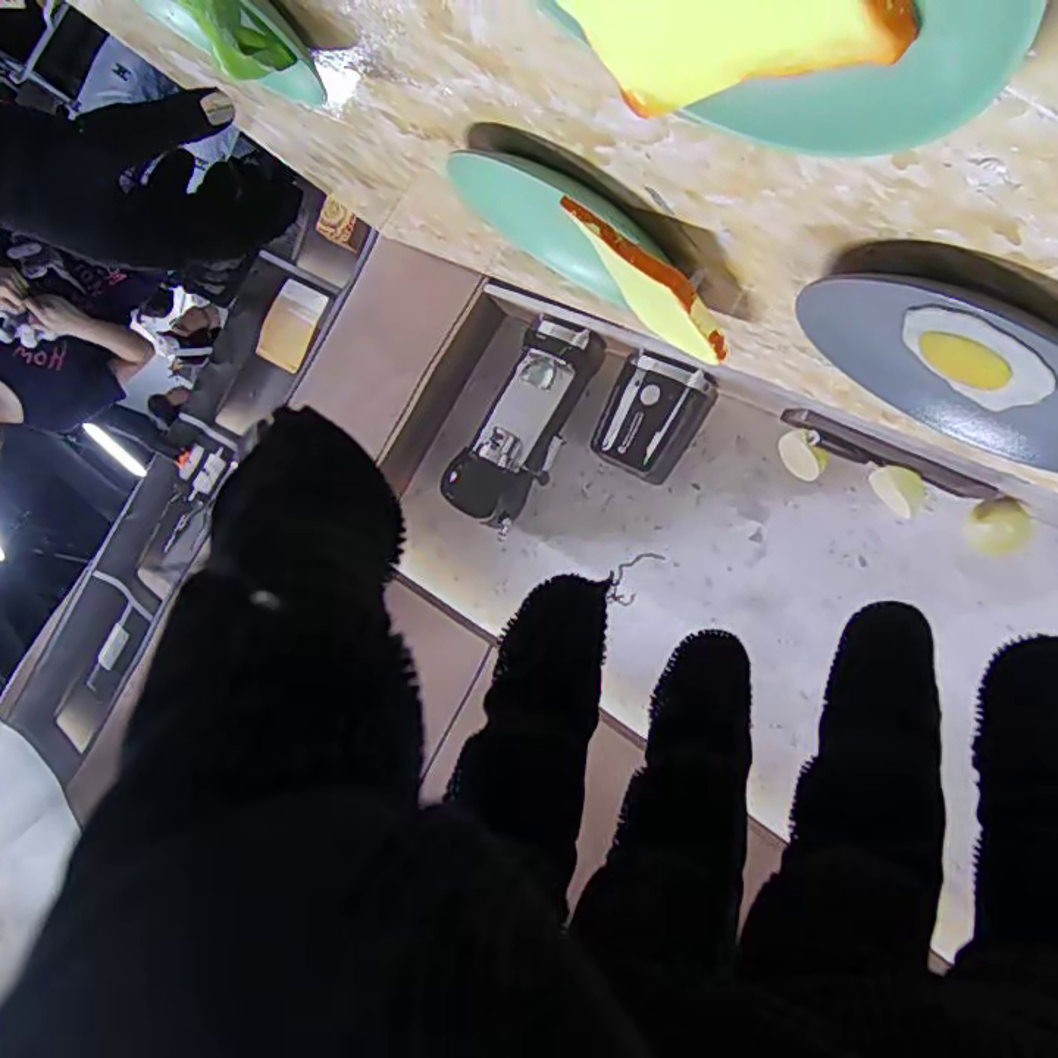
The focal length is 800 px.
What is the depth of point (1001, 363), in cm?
37.1
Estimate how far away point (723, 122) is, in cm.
27.8
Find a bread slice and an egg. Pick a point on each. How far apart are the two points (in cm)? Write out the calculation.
Bread slice: pixel (676, 46), depth ≈ 24.2 cm
Egg: pixel (976, 357), depth ≈ 37.9 cm
Gap in the image plane ≈ 16.6 cm
Depth gap = 37.9 - 24.2 = 13.7 cm
Distance = √(gap in the image plane² + depth gap²) = √(16.6² + 13.7²) = 21.5 cm
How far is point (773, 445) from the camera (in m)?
0.693
